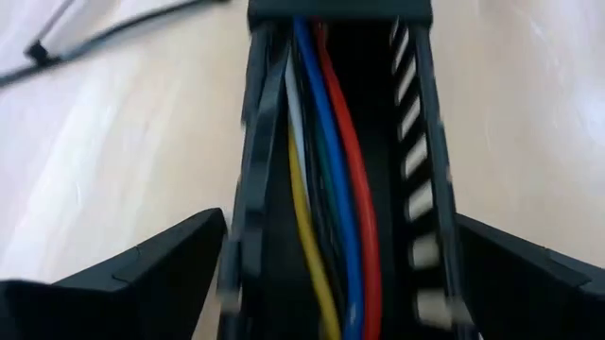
- What's the camera depth reading for the point at (242, 62)?
- Looks like 0.131 m.
- what depth is the point at (497, 195) at
- 0.110 m.
- I want the depth gap: how far behind the point at (380, 209) is the point at (75, 40)?
- The point at (75, 40) is farther by 0.025 m.
- Estimate the distance that separates the point at (563, 164) and the point at (75, 40).
- Straight line: 0.208 m.
